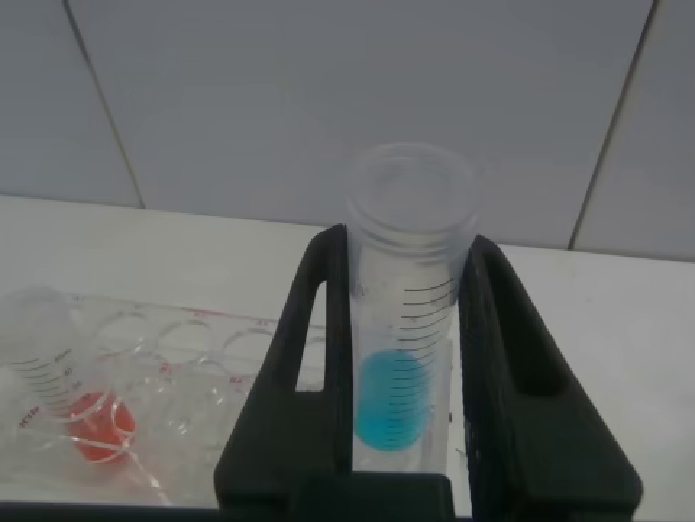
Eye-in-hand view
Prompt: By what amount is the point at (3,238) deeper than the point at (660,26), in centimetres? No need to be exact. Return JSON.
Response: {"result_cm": 17}

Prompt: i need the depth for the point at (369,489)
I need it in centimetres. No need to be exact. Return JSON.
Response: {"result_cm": 6}

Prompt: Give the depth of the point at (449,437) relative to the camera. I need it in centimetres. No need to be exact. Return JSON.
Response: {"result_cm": 27}

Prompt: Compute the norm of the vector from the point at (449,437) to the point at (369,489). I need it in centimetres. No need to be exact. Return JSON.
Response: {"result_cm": 23}

